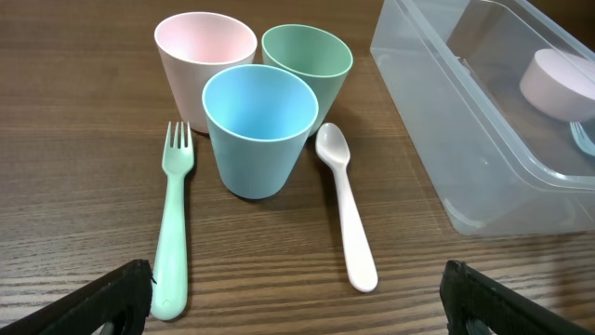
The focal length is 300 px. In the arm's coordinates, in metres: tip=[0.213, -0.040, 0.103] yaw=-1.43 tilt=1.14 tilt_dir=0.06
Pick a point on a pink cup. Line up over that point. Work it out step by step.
Pink cup: pixel (207, 43)
Going straight down, the gripper lands: below the picture
Error right in the picture ≈ -0.072 m
Error up in the picture ≈ 0.221 m
Picture right, in the arm's axes = (cos(yaw), sin(yaw)) = (cos(-1.43), sin(-1.43)) = (0.140, -0.990)
Picture up, in the arm's axes = (-sin(yaw), cos(yaw)) = (0.990, 0.140)
Move = error right · picture right + error up · picture up = -0.072 · (0.140, -0.990) + 0.221 · (0.990, 0.140) = (0.209, 0.102) m
Goal = tip + move = (0.213, -0.040) + (0.209, 0.102) = (0.422, 0.062) m
Distance to move = √(0.209² + 0.102²) = 0.233 m
Lined up before moving (within 0.02 m)? 0.233 ≥ 0.02, so no
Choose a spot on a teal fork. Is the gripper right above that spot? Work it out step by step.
Teal fork: pixel (170, 269)
Going straight down, the gripper lands: below the picture
Error right in the picture ≈ -0.064 m
Error up in the picture ≈ 0.037 m
Picture right, in the arm's axes = (cos(yaw), sin(yaw)) = (cos(-1.43), sin(-1.43)) = (0.140, -0.990)
Picture up, in the arm's axes = (-sin(yaw), cos(yaw)) = (0.990, 0.140)
Move = error right · picture right + error up · picture up = -0.064 · (0.140, -0.990) + 0.037 · (0.990, 0.140) = (0.028, 0.069) m
Goal = tip + move = (0.213, -0.040) + (0.028, 0.069) = (0.241, 0.029) m
Distance to move = √(0.028² + 0.069²) = 0.074 m
Lined up (within 0.02 m)? 0.074 ≥ 0.02, so no
